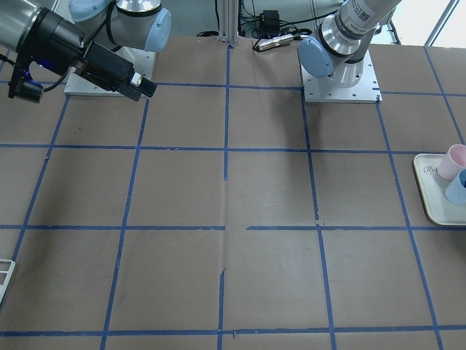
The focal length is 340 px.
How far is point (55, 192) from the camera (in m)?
0.88
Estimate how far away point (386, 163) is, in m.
0.98
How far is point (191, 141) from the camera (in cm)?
98.1
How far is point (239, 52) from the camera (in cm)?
116.6
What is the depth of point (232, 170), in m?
0.94
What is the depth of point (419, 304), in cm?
78.2
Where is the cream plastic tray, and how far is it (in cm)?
(431, 189), 93.6 cm
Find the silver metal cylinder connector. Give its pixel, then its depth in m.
(284, 40), 1.196 m
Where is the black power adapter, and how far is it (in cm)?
(271, 18), 227.5 cm
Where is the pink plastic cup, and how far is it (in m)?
(458, 157), 0.934 m
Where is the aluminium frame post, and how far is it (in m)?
(228, 9), 1.088 m
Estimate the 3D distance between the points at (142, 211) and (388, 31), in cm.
214.1
